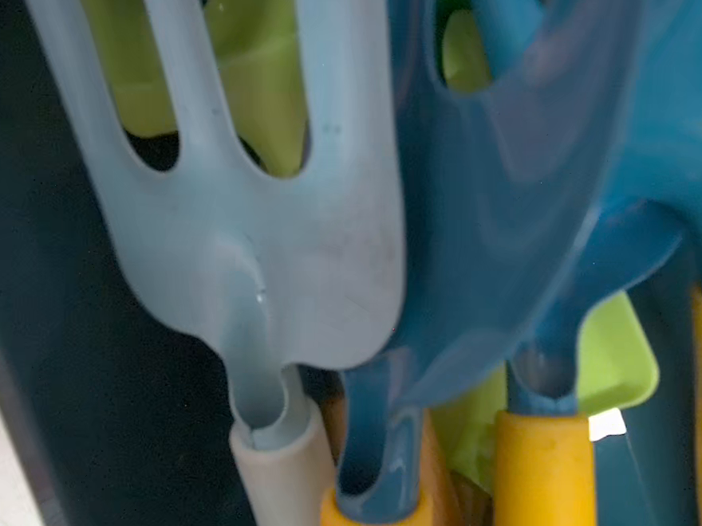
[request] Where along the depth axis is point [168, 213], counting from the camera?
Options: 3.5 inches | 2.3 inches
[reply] 3.5 inches
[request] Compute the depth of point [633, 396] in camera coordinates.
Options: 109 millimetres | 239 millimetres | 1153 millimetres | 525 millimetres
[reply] 109 millimetres
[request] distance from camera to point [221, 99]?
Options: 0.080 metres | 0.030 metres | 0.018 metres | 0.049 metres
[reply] 0.080 metres
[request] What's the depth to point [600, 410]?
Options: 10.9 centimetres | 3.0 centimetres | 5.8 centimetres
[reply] 10.9 centimetres
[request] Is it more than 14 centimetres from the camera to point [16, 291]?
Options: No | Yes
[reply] No
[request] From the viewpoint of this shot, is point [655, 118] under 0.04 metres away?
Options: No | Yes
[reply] No
